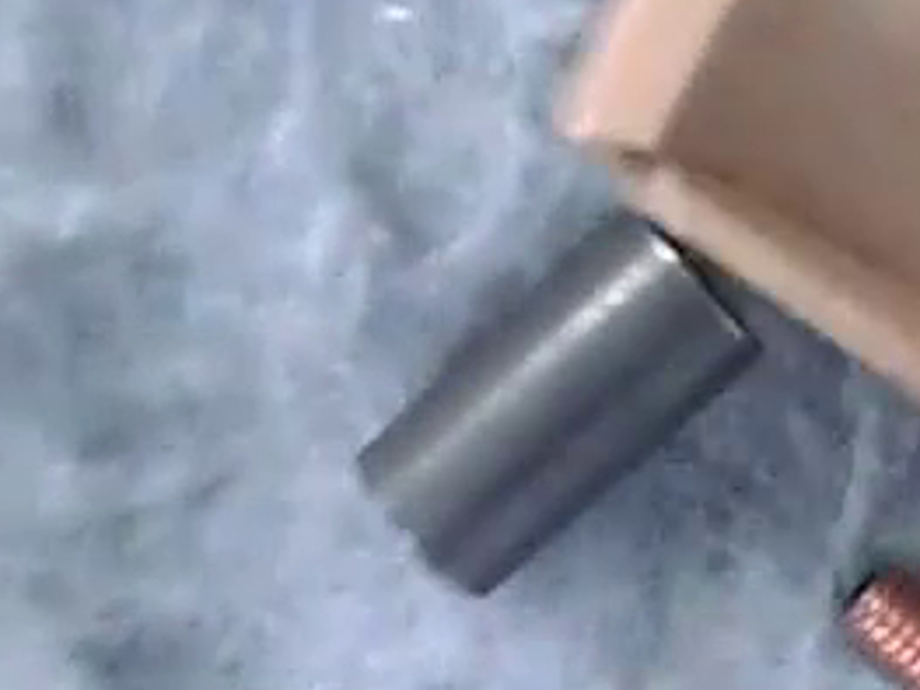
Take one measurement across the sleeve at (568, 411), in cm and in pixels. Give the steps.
True size ≈ 1.9 cm
Opposite edges: (494, 324), (624, 476)
Size in pixels = √((624 − 494)² + (476 − 324)²) = 200 px
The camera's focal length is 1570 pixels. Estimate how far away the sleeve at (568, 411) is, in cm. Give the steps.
Distance from the camera = focal length × true size / size in pixels = 1570 × 1.9 / 200 = 14.9 cm
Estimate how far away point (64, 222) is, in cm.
15.3
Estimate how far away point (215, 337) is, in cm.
15.5
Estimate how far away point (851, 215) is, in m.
0.14
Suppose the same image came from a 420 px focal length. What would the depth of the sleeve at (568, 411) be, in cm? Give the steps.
Distance from the camera = focal length × true size / size in pixels = 420 × 1.9 / 200 = 4.0 cm
